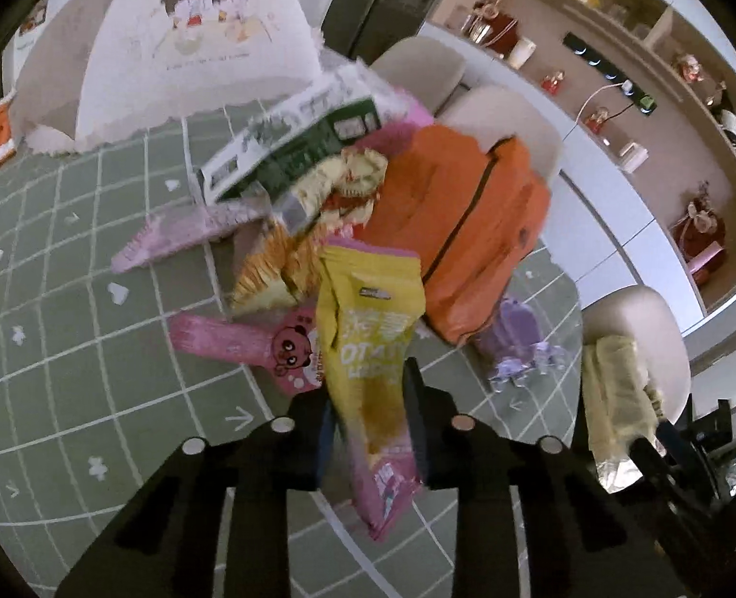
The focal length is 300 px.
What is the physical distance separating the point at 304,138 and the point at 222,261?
9.7 centimetres

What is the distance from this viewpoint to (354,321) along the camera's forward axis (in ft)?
0.329

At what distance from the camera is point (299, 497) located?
5.11 inches

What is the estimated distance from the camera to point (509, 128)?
727mm

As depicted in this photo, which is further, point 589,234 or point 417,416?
point 589,234

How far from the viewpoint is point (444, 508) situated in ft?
0.504

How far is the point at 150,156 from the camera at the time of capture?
0.629ft

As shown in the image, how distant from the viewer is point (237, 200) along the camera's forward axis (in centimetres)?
17.5

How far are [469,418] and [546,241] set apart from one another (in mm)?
1124

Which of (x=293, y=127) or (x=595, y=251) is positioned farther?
(x=595, y=251)

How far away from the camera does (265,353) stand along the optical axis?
0.141 metres

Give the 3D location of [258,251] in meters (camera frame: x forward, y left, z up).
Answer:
(0.137, 0.054, 0.024)

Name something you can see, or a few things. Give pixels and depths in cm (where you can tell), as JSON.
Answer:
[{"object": "orange pack", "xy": [468, 223]}, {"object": "gold crinkled wrapper", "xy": [271, 276], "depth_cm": 13.5}, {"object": "pink bear wrapper", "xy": [238, 340], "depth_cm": 13.4}]

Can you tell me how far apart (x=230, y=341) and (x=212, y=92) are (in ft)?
1.047

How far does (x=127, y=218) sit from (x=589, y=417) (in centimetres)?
51.3

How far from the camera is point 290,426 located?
3.00 inches

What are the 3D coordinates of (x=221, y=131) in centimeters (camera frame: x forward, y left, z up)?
(24.4, 15.4, 17.6)

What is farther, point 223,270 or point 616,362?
point 616,362
